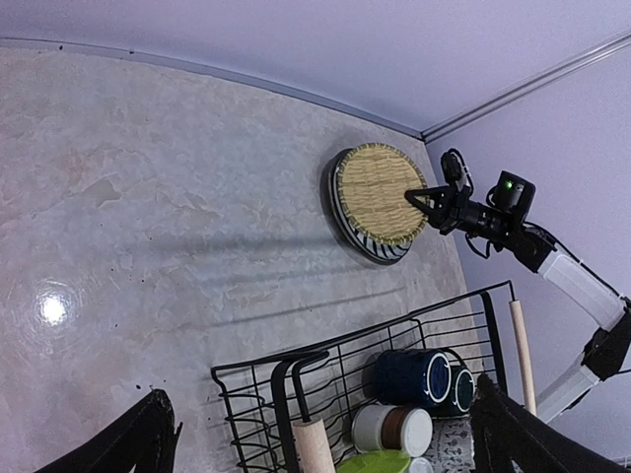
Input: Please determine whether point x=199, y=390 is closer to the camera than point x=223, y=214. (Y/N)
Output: Y
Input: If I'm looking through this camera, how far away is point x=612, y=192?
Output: 59.5 centimeters
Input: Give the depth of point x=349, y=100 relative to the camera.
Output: 69.5 centimeters
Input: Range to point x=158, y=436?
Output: 8.3 centimeters
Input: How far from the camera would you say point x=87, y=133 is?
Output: 31.6 centimeters
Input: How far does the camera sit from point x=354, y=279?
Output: 53.5 centimeters
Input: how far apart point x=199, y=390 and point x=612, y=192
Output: 88.9 centimeters
